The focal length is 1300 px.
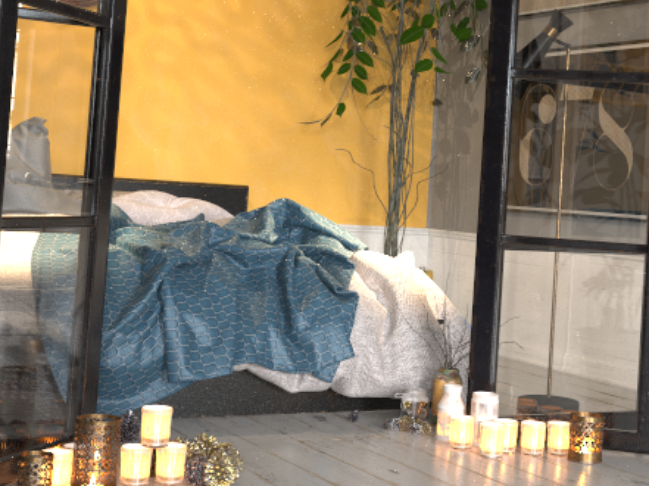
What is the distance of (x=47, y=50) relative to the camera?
3.36 meters

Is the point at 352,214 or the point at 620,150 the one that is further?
the point at 352,214

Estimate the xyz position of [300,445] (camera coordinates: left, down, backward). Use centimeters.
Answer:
(7, 62, -409)

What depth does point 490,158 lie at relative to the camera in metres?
4.30

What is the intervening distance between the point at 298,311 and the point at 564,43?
1271mm

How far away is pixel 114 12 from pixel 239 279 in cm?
125

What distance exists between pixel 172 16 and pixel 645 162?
10.3ft

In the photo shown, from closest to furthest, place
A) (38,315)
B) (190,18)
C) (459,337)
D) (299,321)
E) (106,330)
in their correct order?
(38,315), (106,330), (299,321), (459,337), (190,18)

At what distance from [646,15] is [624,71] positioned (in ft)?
0.64

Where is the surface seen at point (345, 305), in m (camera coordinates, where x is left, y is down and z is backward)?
(-0.07, 0.21, -4.55)

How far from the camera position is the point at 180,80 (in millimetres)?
6604

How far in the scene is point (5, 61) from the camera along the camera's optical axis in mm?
3157

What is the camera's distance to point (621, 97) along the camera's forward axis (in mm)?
4160

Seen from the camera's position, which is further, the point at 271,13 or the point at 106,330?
the point at 271,13

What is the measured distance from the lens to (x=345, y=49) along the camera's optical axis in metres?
7.00

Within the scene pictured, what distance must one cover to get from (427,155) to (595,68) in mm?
3107

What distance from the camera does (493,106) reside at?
14.1 feet

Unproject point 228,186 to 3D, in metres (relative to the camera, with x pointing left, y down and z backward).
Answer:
(0.48, -0.29, -6.66)

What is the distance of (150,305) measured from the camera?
4280 millimetres

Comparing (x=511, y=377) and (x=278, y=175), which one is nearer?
(x=511, y=377)

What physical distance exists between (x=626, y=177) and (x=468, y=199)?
110 inches

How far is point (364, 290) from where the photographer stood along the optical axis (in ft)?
15.3

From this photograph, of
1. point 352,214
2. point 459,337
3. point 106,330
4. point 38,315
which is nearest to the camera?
point 38,315
